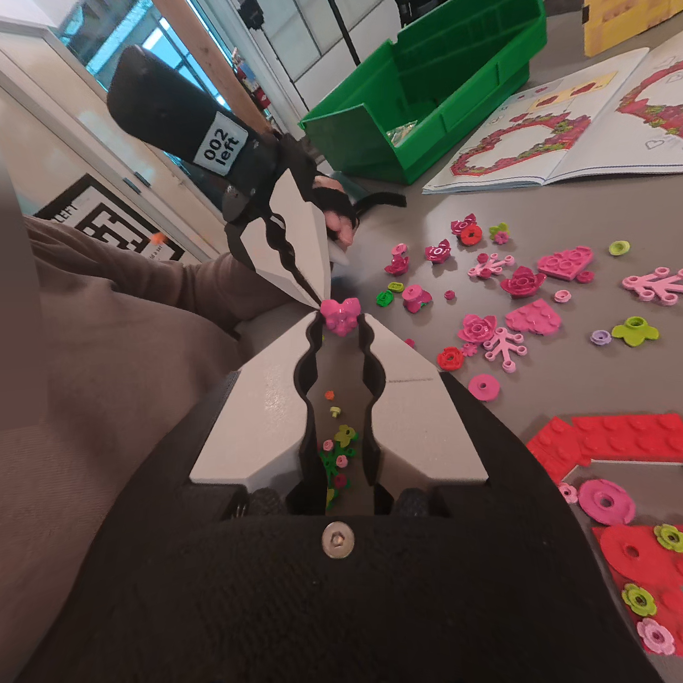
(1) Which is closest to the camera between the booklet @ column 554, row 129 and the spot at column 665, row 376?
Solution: The spot at column 665, row 376 is the nearer one.
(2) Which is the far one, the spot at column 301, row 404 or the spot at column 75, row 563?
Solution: The farther one is the spot at column 75, row 563.
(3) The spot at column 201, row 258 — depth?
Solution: 3140 mm or so.
